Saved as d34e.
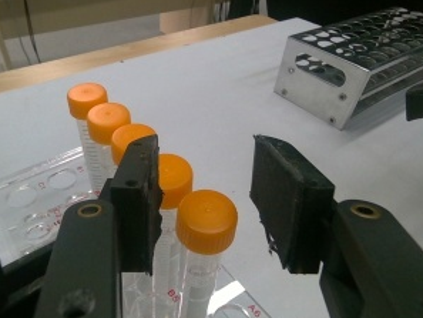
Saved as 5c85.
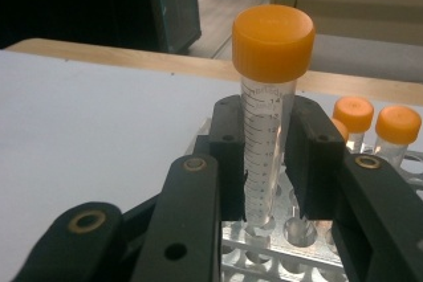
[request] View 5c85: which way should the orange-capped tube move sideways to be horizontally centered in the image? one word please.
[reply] Left
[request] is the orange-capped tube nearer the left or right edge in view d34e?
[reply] Left
